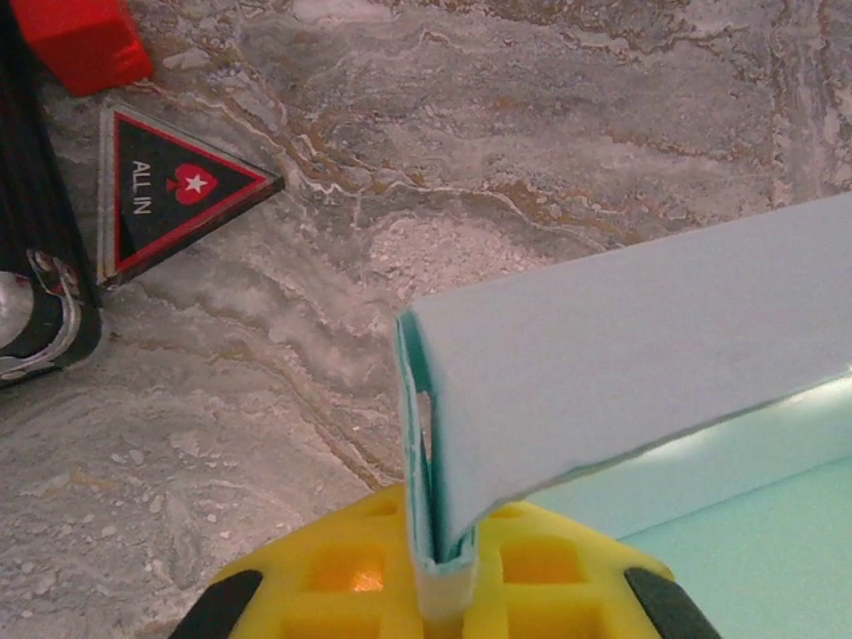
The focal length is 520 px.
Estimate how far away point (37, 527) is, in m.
0.16
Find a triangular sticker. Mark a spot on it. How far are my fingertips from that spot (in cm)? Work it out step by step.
Where the fingertips would meet: at (439, 516), depth ≈ 9.3 cm
Triangular sticker: at (173, 187), depth ≈ 18.1 cm
Forward = object depth - fingertip depth = 18.1 - 9.3 = 8.8 cm
Right of the fingertips ≈ -9.2 cm
Down from the fingertips ≈ -8.1 cm
Total distance = √(forward² + right² + down²) = √(8.8² + (-9.2)² + (-8.1)²) = 15.1 cm
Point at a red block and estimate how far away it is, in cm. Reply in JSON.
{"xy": [87, 43], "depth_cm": 17.0}
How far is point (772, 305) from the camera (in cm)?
7.5
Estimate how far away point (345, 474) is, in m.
0.18
